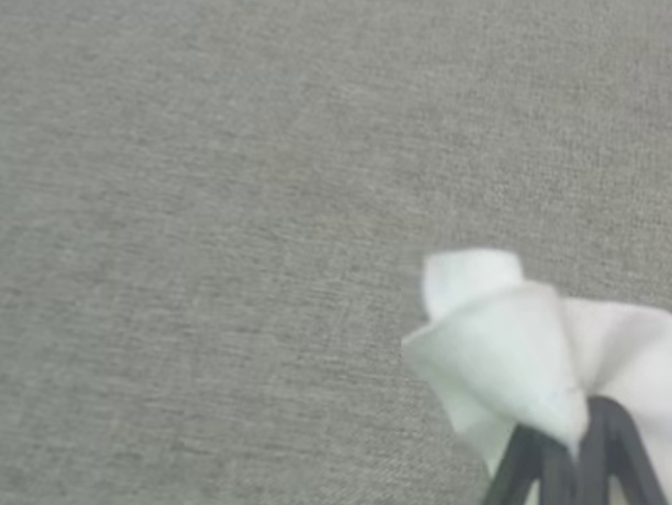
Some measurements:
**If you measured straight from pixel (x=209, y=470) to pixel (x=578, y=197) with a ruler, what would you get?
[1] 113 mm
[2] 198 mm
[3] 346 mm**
1

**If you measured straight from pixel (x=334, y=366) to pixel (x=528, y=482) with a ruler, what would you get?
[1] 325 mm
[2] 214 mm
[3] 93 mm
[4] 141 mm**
3

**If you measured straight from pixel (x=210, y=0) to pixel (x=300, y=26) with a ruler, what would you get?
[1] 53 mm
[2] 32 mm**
2

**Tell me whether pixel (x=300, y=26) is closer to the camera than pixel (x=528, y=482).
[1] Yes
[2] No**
2

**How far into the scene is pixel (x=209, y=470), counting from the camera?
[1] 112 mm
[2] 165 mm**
2

